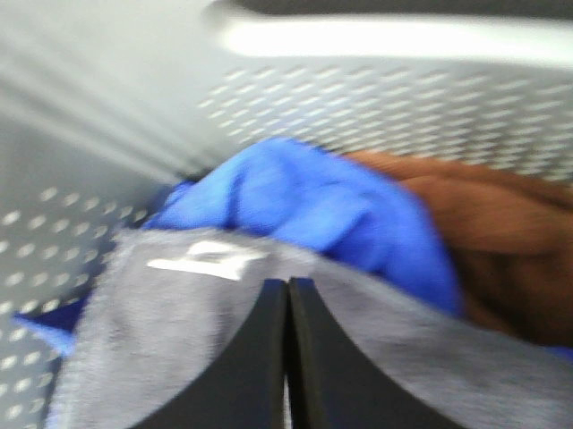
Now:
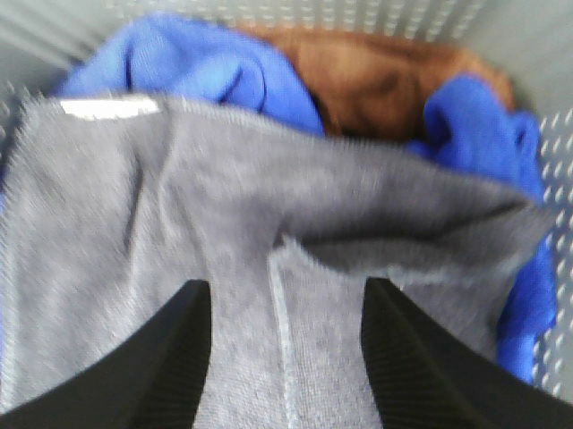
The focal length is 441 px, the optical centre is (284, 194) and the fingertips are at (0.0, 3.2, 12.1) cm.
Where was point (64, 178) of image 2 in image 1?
[142, 327]
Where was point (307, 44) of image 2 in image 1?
[444, 185]
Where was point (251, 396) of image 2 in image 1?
out of view
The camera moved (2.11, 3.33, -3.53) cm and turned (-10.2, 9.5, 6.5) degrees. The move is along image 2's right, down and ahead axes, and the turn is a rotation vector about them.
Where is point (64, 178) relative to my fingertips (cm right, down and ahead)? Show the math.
Same point in image 1: (142, 327)
Lens distortion: small
Corrected for the turn = (142, 327) rotated by (10.2, -9.5, -6.5) degrees = (76, 270)
Disparity in y = 270 - 178 = 92 px
Pixels from centre = 270 - 194 = 76 px
Depth = (focal length × move down - pixels from centre × move ahead) / disparity = (441 × 3.33 - 76 × (-3.53)) / 92 = (1468.53 - (-268.28)) / 92 = 1736.81 / 92 = 18.9 cm
Right of the camera = (x - centre x) × depth / focal length = (64 - 284) × 18.9 / 441 = -9.4 cm
Down from the camera = (y - centre y) × depth / focal length = (178 - 194) × 18.9 / 441 = -0.7 cm
From the fingertips = (right, down, depth) - fingertips = (-9.4, -0.7, 18.9) - (0.0, 3.2, 12.1) = (-9.4, -3.9, 6.8) cm
Would closing now pinch that exact spot? no
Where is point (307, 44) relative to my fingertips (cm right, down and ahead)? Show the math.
Same point in image 1: (444, 185)
Lens distortion: small
Corrected for the turn = (444, 185) rotated by (10.2, -9.5, -6.5) degrees = (361, 94)
Disparity in x = 361 - 307 = 54 px
Pixels from centre = 361 - 284 = 77 px
Depth = (focal length × move right - pixels from centre × move ahead) / disparity = (441 × 2.11 - 77 × (-3.53)) / 54 = (930.51 - (-271.81)) / 54 = 1202.32 / 54 = 22.3 cm
Right of the camera = (x - centre x) × depth / focal length = (307 - 284) × 22.3 / 441 = 1.2 cm
Down from the camera = (y - centre y) × depth / focal length = (44 - 194) × 22.3 / 441 = -7.6 cm
From the fingertips = (right, down, depth) - fingertips = (1.2, -7.6, 22.3) - (0.0, 3.2, 12.1) = (1.2, -10.8, 10.2) cm
Would closing now pinch that exact spot? no
